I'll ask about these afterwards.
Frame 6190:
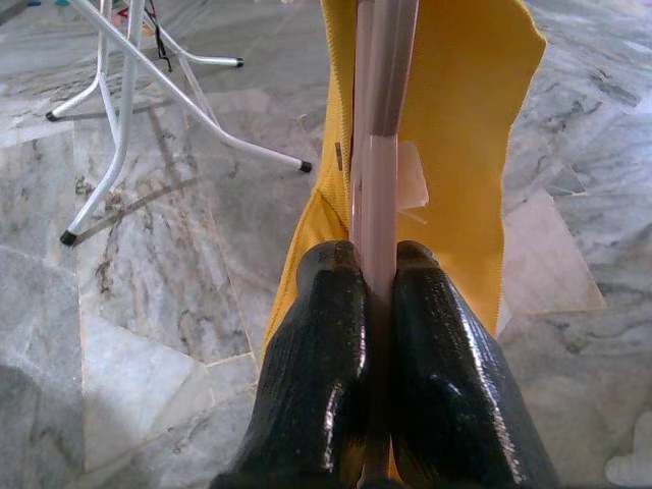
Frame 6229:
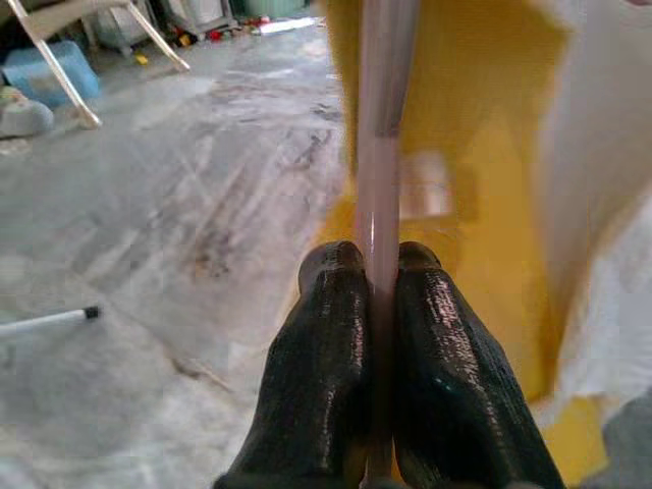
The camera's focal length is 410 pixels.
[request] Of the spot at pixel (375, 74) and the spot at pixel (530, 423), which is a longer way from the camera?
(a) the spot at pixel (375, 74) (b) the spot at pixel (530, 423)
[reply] a
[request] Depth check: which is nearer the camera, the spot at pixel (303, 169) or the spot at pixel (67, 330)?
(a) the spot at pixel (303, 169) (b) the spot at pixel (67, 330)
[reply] b
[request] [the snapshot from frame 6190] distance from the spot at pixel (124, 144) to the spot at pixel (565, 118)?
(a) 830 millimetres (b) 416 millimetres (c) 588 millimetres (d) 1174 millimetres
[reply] d
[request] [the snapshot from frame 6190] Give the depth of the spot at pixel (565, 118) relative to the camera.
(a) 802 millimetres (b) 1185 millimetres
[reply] b
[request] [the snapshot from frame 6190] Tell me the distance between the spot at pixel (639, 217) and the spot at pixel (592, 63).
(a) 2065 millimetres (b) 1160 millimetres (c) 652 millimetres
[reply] c
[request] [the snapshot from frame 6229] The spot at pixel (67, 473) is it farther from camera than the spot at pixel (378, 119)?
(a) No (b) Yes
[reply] b
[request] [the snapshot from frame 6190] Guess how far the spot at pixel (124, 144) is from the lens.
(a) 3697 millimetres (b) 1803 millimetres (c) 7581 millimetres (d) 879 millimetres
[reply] d
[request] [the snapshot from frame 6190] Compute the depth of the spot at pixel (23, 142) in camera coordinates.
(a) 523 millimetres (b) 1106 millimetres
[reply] b
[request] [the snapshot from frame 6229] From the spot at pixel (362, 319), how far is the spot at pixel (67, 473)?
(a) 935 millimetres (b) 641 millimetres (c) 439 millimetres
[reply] a
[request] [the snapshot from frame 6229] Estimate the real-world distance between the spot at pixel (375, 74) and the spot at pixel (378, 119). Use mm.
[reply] 8 millimetres.
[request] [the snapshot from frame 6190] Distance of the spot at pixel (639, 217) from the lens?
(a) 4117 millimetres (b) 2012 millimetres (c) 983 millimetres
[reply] c
